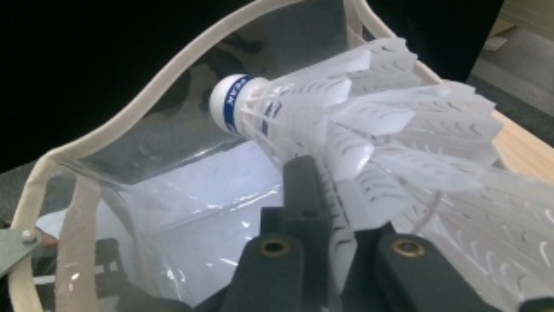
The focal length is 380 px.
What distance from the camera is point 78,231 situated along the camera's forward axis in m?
0.216

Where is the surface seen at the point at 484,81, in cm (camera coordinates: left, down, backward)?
(-90.9, -32.5, -162.6)

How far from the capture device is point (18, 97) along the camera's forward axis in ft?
3.183

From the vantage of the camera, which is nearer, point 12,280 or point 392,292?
point 392,292

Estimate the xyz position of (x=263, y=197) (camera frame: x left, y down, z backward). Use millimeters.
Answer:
(14, 43, -392)

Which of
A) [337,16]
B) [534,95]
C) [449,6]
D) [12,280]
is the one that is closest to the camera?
[12,280]

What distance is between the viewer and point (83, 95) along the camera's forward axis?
3.391ft

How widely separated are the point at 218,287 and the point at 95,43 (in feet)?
2.740

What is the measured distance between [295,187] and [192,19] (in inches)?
38.96

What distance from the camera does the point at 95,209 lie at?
0.230m

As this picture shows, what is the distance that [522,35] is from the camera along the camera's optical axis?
1.832 meters

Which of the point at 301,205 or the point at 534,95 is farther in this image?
the point at 534,95

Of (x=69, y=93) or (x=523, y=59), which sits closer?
(x=69, y=93)

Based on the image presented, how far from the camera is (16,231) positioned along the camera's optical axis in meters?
0.171

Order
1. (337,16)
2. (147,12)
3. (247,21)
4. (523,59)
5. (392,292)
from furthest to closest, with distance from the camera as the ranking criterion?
1. (523,59)
2. (147,12)
3. (337,16)
4. (247,21)
5. (392,292)

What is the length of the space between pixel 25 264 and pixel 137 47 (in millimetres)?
915

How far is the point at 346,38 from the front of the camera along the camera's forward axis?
11.36 inches

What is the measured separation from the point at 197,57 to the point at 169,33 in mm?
834

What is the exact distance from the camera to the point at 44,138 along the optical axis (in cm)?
109.0

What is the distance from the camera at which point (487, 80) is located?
162.9 centimetres

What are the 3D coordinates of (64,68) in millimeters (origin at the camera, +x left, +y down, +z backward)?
(536, -222, -958)

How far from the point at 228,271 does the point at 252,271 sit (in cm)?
28.9

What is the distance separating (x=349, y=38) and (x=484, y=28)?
1.108 m
